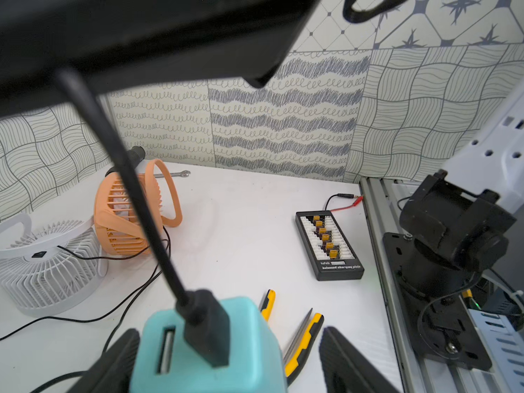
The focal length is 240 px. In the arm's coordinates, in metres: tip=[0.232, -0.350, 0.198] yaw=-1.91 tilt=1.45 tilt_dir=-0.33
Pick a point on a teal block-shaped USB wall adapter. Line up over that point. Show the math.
Teal block-shaped USB wall adapter: pixel (242, 385)
Going straight down, the gripper lands at: (231, 340)
Offset right in the picture: about 0.004 m
Offset up in the picture: about -0.022 m
Picture right, in the arm's axes = (cos(yaw), sin(yaw)) = (cos(-1.91), sin(-1.91)) = (-0.333, -0.943)
Picture up, in the arm's axes = (-sin(yaw), cos(yaw)) = (0.943, -0.333)
Move = offset right * picture right + offset up * picture up = 0.004 * (-0.333, -0.943) + (-0.022) * (0.943, -0.333) = (-0.022, 0.004) m
Target = tip + move = (0.232, -0.350) + (-0.022, 0.004) = (0.210, -0.346) m
Length of the move = sqrt((-0.022)^2 + 0.004^2) = 0.022 m
Lined up to begin with (within 0.02 m)? 0.022 >= 0.02, so no
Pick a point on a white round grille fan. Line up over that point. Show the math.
White round grille fan: pixel (44, 267)
Going straight down, the gripper lands at: (231, 340)
Offset right in the picture: about -0.262 m
Offset up in the picture: about 0.174 m
Picture right, in the arm's axes = (cos(yaw), sin(yaw)) = (cos(-1.91), sin(-1.91)) = (-0.333, -0.943)
Picture up, in the arm's axes = (-sin(yaw), cos(yaw)) = (0.943, -0.333)
Move = offset right * picture right + offset up * picture up = -0.262 * (-0.333, -0.943) + 0.174 * (0.943, -0.333) = (0.251, 0.189) m
Target = tip + move = (0.232, -0.350) + (0.251, 0.189) = (0.483, -0.161) m
Length of the move = sqrt(0.251^2 + 0.189^2) = 0.314 m
Lined up to begin with (within 0.02 m)? 0.314 >= 0.02, so no
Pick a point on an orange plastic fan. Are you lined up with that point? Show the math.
Orange plastic fan: pixel (120, 219)
Going straight down, the gripper lands at: (231, 340)
Offset right in the picture: about -0.164 m
Offset up in the picture: about 0.220 m
Picture right, in the arm's axes = (cos(yaw), sin(yaw)) = (cos(-1.91), sin(-1.91)) = (-0.333, -0.943)
Picture up, in the arm's axes = (-sin(yaw), cos(yaw)) = (0.943, -0.333)
Move = offset right * picture right + offset up * picture up = -0.164 * (-0.333, -0.943) + 0.220 * (0.943, -0.333) = (0.262, 0.081) m
Target = tip + move = (0.232, -0.350) + (0.262, 0.081) = (0.494, -0.269) m
Length of the move = sqrt(0.262^2 + 0.081^2) = 0.274 m
Lined up (within 0.02 m)? 0.274 >= 0.02, so no
